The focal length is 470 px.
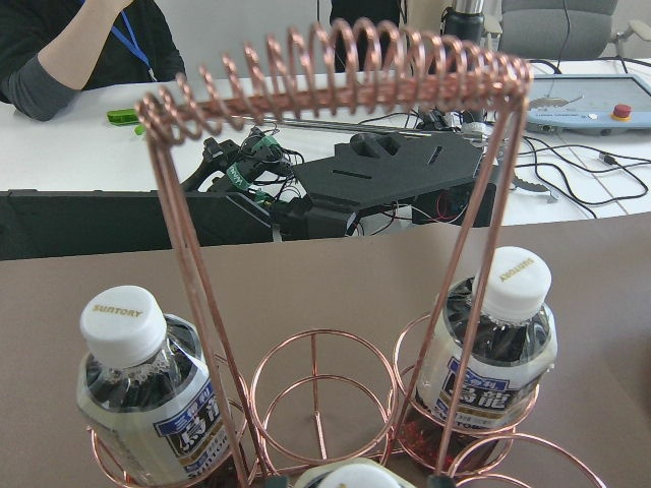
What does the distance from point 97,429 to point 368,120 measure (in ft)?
2.686

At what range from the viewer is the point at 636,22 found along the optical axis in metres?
1.714

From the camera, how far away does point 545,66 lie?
1.106 meters

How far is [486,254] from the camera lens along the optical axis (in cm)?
14.8

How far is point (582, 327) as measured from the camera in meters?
0.448

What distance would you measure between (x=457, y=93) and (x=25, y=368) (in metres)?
0.448

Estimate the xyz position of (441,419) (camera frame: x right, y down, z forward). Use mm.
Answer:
(67, 100, 275)

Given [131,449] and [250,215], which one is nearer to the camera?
[131,449]

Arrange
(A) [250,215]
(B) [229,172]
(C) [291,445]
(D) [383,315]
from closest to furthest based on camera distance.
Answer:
(C) [291,445]
(D) [383,315]
(A) [250,215]
(B) [229,172]

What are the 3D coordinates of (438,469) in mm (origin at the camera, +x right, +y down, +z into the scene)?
(53, 105, 224)

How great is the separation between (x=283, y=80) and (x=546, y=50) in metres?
2.093

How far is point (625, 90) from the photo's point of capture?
3.205ft

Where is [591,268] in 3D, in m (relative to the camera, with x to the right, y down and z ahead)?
(0.282, 0.024, 0.503)

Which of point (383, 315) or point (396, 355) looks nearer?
point (396, 355)

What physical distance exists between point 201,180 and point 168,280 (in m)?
0.246

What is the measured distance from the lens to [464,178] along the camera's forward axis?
1.901ft

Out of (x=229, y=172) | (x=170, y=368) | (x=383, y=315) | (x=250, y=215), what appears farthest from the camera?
(x=229, y=172)

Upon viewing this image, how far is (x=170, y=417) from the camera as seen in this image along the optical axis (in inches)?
8.01

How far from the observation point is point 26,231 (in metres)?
0.553

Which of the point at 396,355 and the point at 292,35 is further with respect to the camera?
the point at 396,355

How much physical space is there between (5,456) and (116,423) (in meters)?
0.238

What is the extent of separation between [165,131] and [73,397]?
0.371m

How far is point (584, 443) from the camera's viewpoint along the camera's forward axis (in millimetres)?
367
